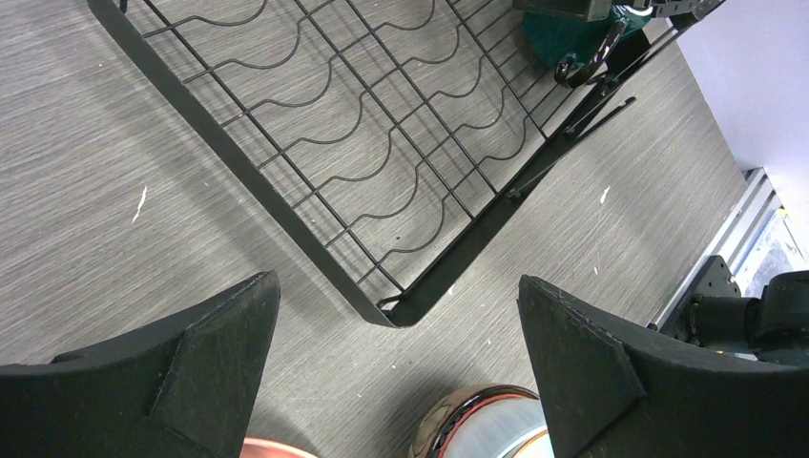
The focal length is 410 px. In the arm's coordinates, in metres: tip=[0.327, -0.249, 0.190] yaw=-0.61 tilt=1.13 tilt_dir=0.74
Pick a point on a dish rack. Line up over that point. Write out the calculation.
Dish rack: pixel (385, 116)
Going straight down, the gripper lands at: (300, 298)
Error right in the picture: about 0.056 m
Error up in the picture: about 0.144 m
Picture right, in the arm's axes = (cos(yaw), sin(yaw)) = (cos(-0.61), sin(-0.61)) = (0.820, -0.573)
Picture up, in the arm's axes = (-sin(yaw), cos(yaw)) = (0.573, 0.820)
Move = error right * picture right + error up * picture up = 0.056 * (0.820, -0.573) + 0.144 * (0.573, 0.820) = (0.128, 0.086) m
New position = tip + move = (0.327, -0.249) + (0.128, 0.086) = (0.455, -0.163) m
Distance to move = sqrt(0.128^2 + 0.086^2) = 0.154 m
Lined up to begin with (within 0.02 m)? 0.154 >= 0.02, so no
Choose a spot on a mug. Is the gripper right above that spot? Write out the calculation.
Mug: pixel (574, 43)
Going straight down, the gripper lands at: (300, 298)
Error right in the picture: about 0.229 m
Error up in the picture: about 0.237 m
Picture right, in the arm's axes = (cos(yaw), sin(yaw)) = (cos(-0.61), sin(-0.61)) = (0.820, -0.573)
Picture up, in the arm's axes = (-sin(yaw), cos(yaw)) = (0.573, 0.820)
Move = error right * picture right + error up * picture up = 0.229 * (0.820, -0.573) + 0.237 * (0.573, 0.820) = (0.324, 0.063) m
New position = tip + move = (0.327, -0.249) + (0.324, 0.063) = (0.651, -0.186) m
Distance to move = sqrt(0.324^2 + 0.063^2) = 0.330 m
Lined up (within 0.02 m)? 0.330 >= 0.02, so no
